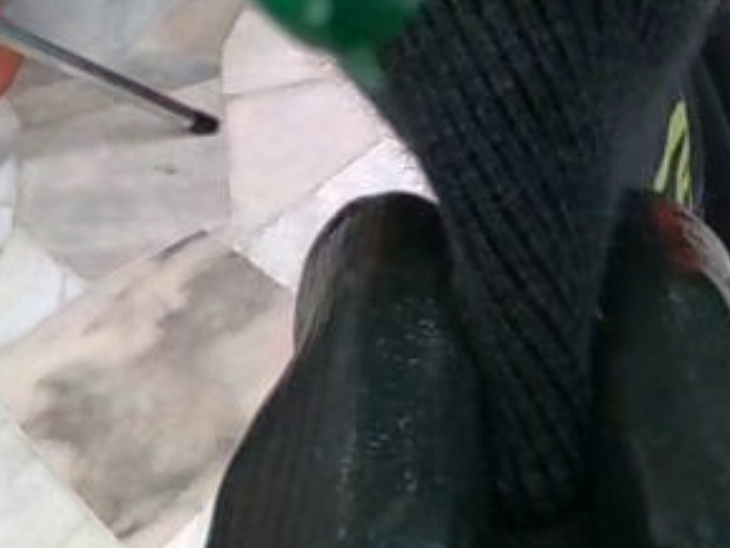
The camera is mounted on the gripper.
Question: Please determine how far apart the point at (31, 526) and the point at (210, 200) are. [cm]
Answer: The distance is about 40.6 centimetres.

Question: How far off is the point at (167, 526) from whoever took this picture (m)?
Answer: The camera is 1.050 metres from the point at (167, 526).

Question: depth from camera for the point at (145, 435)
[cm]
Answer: It's about 110.7 centimetres away.

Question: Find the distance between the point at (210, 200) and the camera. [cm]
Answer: It's 123.4 centimetres away.

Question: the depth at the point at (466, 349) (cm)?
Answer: The camera is 6.7 centimetres from the point at (466, 349).

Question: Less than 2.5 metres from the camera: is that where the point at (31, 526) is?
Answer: Yes

